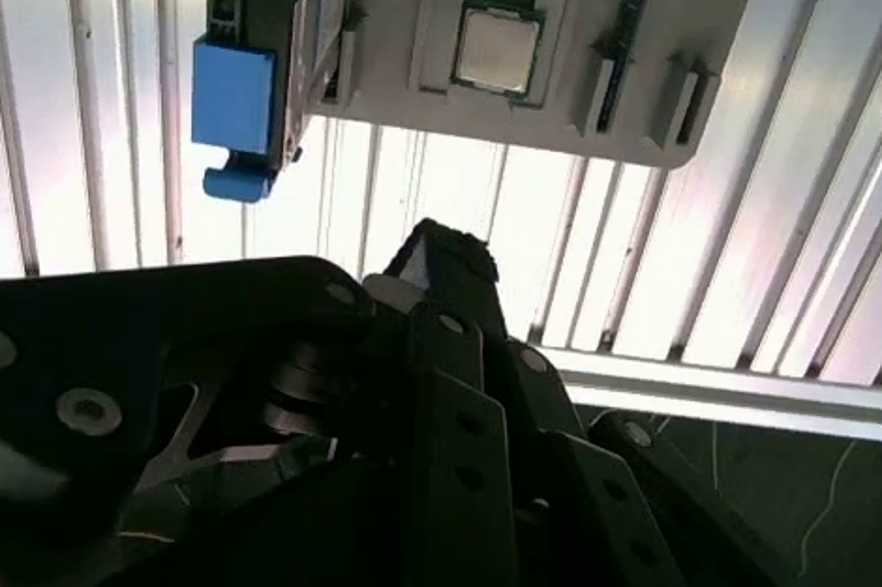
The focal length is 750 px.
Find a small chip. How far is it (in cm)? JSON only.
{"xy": [498, 45], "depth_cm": 31.8}
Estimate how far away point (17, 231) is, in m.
0.394
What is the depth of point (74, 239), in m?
0.395
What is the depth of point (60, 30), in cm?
33.9
